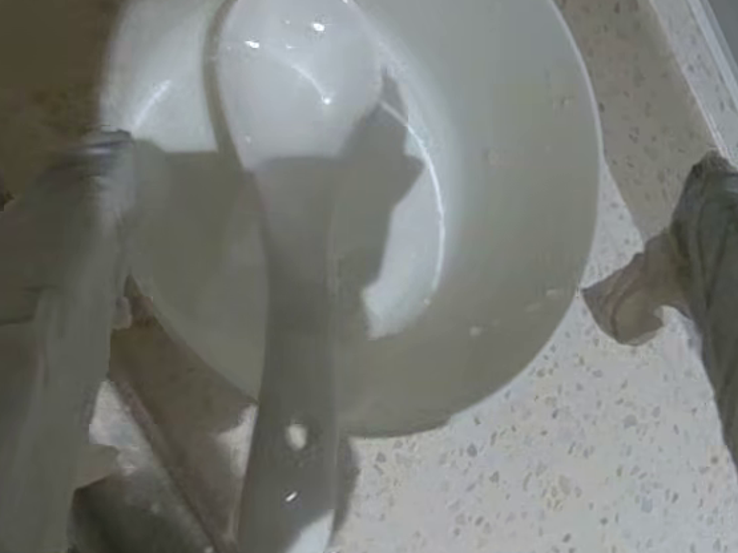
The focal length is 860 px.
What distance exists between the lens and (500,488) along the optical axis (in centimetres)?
25.1

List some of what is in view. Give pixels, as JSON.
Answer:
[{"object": "wet spoon", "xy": [283, 144]}]

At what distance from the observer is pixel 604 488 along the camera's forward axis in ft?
0.879

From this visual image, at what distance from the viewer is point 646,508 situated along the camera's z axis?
0.275m

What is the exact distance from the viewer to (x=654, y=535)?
0.906 ft

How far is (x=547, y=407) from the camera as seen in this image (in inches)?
10.21

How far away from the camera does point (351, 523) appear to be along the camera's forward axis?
22.9 centimetres

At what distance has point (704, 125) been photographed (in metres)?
0.245

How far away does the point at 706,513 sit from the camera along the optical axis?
28.6 cm
